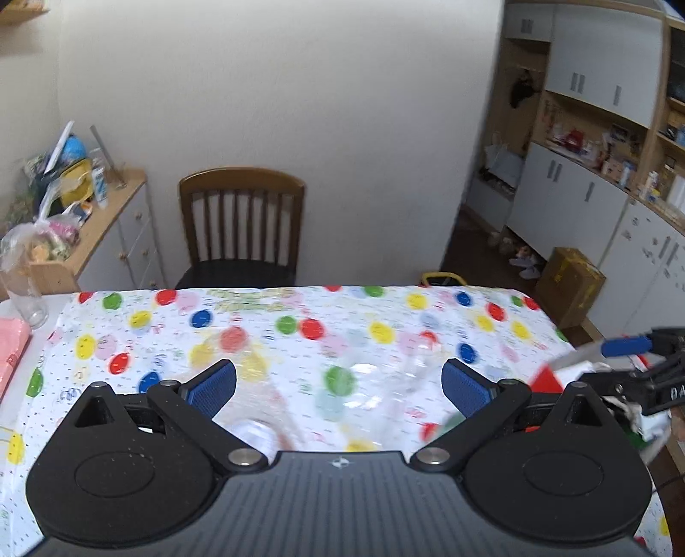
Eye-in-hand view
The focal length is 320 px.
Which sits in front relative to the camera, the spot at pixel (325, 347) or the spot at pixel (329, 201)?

the spot at pixel (325, 347)

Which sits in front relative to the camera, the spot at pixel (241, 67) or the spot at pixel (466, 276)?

the spot at pixel (241, 67)

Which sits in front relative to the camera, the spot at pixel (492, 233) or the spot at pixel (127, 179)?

the spot at pixel (127, 179)

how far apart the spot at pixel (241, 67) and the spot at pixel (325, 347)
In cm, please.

91.1 cm

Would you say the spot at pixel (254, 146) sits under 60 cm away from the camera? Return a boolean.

false

